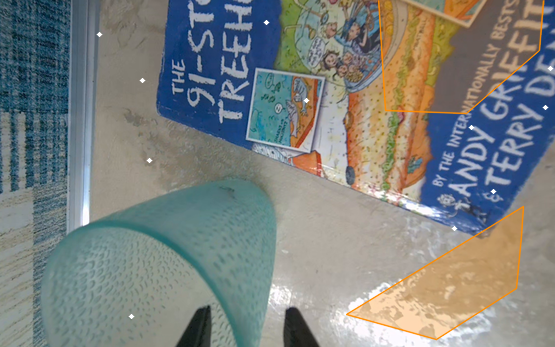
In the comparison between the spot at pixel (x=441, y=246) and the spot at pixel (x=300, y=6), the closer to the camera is the spot at pixel (x=300, y=6).
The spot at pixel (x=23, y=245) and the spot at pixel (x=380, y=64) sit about 34.5 centimeters from each other.
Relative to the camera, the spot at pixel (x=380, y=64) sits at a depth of 13.5 centimeters.
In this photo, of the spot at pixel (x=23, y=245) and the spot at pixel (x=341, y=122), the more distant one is the spot at pixel (x=23, y=245).
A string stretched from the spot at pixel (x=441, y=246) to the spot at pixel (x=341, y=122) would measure 9.6 centimeters.
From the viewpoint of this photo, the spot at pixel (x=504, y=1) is 12.1 centimeters away.
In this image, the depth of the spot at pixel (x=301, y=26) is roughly 13.7 centimeters.
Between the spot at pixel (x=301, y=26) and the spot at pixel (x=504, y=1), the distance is 8.3 centimeters.
